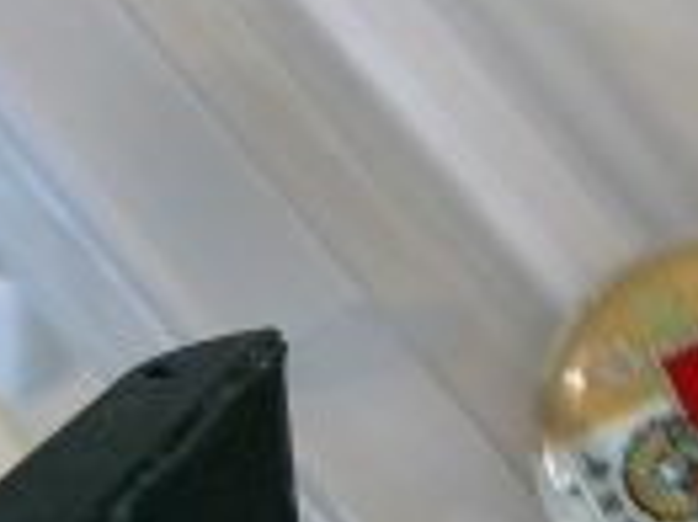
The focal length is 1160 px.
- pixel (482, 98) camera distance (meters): 0.225
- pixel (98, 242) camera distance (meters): 0.245
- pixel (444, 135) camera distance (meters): 0.227
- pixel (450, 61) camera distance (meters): 0.227
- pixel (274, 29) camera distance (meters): 0.237
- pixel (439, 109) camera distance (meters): 0.227
